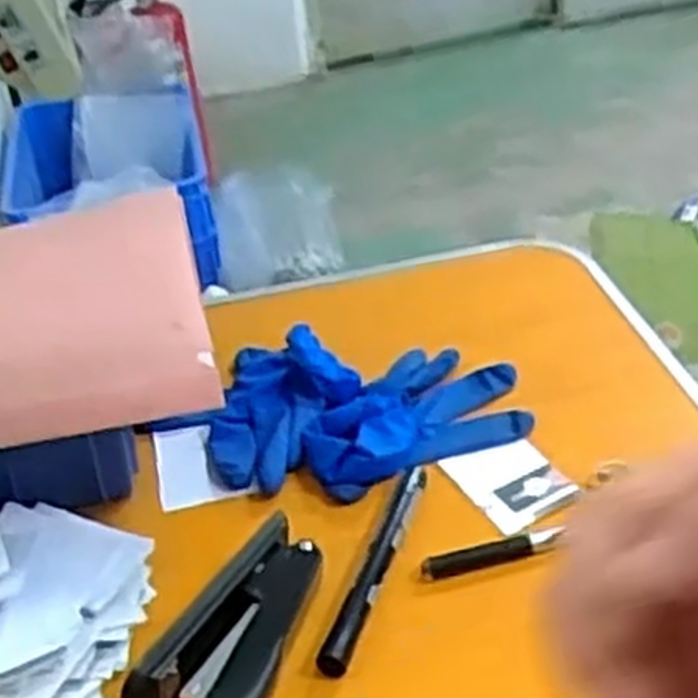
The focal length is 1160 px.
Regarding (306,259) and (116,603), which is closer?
(116,603)

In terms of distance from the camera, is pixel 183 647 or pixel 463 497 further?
pixel 463 497

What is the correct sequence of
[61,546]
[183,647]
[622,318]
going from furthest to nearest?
1. [622,318]
2. [61,546]
3. [183,647]

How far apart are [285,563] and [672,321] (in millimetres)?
537

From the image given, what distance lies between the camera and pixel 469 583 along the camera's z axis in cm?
60.0

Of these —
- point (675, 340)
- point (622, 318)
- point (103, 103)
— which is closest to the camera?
point (622, 318)

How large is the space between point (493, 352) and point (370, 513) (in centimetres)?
18.0

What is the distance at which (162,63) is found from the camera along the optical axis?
2.362 metres

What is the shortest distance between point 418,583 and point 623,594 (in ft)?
1.194

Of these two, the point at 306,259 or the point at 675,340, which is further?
the point at 306,259

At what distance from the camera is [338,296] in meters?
0.812

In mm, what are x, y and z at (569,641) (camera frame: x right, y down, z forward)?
(50, 66, 259)

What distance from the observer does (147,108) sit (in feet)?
7.314

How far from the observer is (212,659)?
547mm

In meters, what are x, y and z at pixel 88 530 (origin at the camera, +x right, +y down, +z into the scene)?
(-0.141, 0.098, 0.623)

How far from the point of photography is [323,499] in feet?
2.171

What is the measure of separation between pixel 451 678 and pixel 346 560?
94 millimetres

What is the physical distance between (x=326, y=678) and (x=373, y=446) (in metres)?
0.152

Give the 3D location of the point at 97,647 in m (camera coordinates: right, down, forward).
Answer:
(-0.125, 0.149, 0.573)

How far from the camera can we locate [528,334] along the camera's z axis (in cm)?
78.0

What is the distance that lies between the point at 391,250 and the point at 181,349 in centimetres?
161.4

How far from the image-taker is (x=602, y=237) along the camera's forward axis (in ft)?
3.165

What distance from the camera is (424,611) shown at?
0.589m
